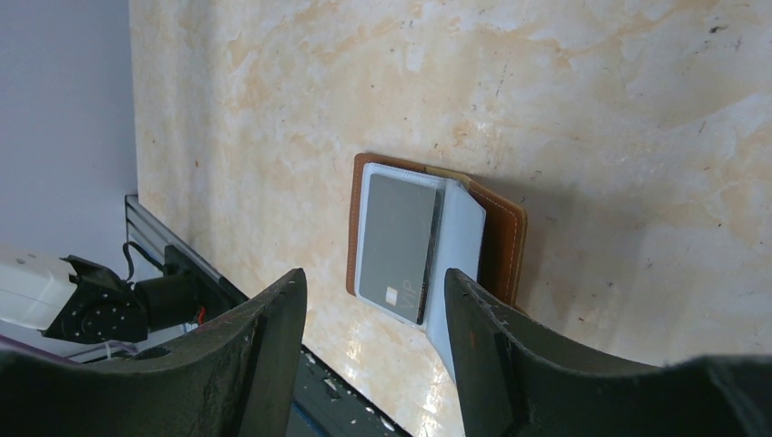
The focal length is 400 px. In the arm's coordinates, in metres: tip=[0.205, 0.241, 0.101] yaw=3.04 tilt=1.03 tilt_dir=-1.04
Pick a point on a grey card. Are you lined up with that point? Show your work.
Grey card: at (403, 202)
Going straight down, the gripper lands at: (459, 255)
Error right in the image ≈ -0.052 m
Error up in the image ≈ 0.022 m
Image right, in the arm's axes = (cos(yaw), sin(yaw)) = (cos(3.04), sin(3.04)) = (-0.995, 0.101)
Image up, in the arm's axes = (-sin(yaw), cos(yaw)) = (-0.101, -0.995)
Move = error right · image right + error up · image up = -0.052 · (-0.995, 0.101) + 0.022 · (-0.101, -0.995) = (0.050, -0.027) m
Goal = tip + move = (0.205, 0.241) + (0.050, -0.027) = (0.255, 0.214) m
Length of the move = √(0.050² + (-0.027)²) = 0.057 m
Lined up (within 0.02 m)? 0.057 ≥ 0.02, so no
